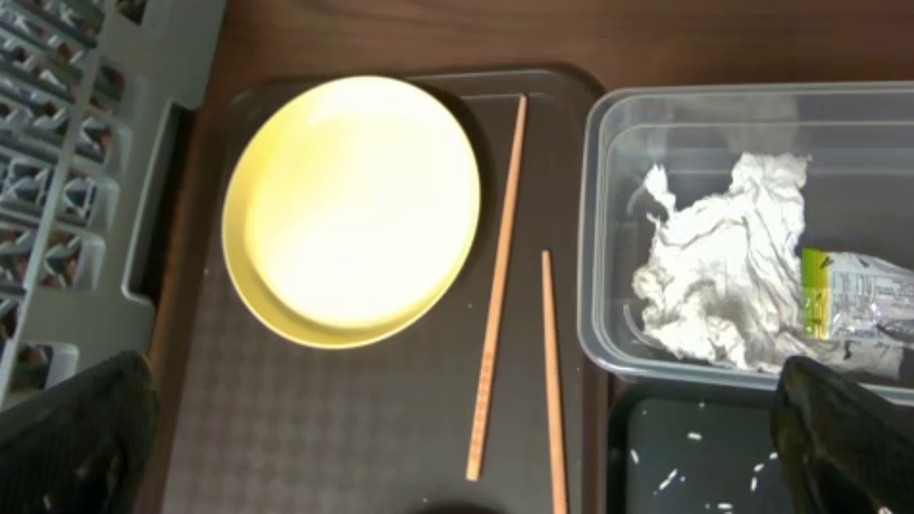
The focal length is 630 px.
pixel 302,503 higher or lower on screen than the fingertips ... lower
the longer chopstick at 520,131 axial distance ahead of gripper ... 32.0 centimeters
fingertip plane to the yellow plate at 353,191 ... 32.0 centimeters
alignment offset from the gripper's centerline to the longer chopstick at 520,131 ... 4.0 centimeters to the right, then 7.2 centimeters down
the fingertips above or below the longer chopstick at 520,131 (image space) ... below
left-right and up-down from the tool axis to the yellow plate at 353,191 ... 7.4 centimeters to the left, then 11.7 centimeters down
